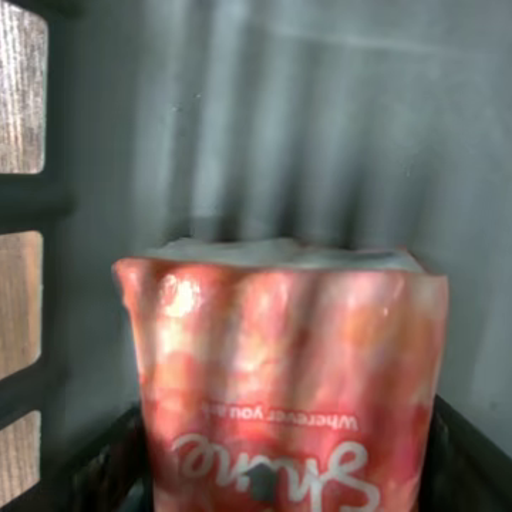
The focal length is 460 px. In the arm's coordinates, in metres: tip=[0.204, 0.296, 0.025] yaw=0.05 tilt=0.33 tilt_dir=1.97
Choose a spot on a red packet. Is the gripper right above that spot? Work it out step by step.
Red packet: at (290, 334)
Going straight down, the gripper lands at: (289, 420)
Offset right in the image ≈ 0.002 m
Offset up in the image ≈ 0.025 m
Image right, in the arm's axes = (cos(yaw), sin(yaw)) = (cos(0.05), sin(0.05)) = (0.999, 0.050)
Image up, in the arm's axes = (-sin(yaw), cos(yaw)) = (-0.050, 0.999)
Move = offset right * image right + offset up * image up = 0.002 * (0.999, 0.050) + 0.025 * (-0.050, 0.999) = (0.001, 0.025) m
Goal = tip + move = (0.204, 0.296) + (0.001, 0.025) = (0.205, 0.321) m
Length of the move = sqrt(0.001^2 + 0.025^2) = 0.025 m
Lined up (within 0.02 m)? 0.025 >= 0.02, so no
